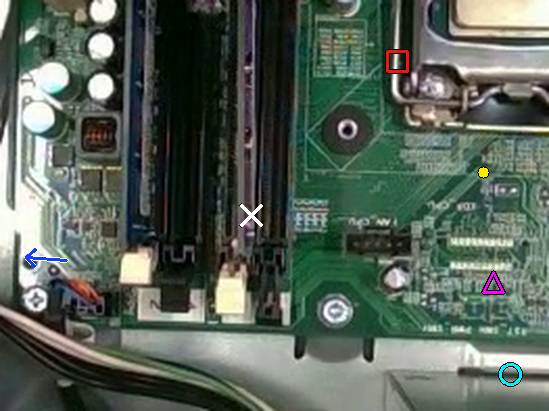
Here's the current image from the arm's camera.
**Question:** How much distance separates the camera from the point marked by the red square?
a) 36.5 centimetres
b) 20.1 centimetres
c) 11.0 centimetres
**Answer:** b)

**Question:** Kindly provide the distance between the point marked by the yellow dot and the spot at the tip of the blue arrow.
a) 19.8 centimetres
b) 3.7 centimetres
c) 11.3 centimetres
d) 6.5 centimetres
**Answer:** c)

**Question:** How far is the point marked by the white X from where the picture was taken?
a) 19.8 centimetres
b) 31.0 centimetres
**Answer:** a)

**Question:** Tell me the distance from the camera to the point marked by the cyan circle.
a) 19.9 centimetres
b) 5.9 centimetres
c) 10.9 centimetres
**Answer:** a)

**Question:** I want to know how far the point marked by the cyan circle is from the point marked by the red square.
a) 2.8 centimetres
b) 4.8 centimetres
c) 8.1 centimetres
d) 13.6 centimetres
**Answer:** c)

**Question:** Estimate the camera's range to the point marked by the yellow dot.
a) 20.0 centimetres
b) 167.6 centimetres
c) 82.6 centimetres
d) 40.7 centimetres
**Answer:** a)

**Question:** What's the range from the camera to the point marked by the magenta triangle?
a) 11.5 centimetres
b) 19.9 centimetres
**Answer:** b)

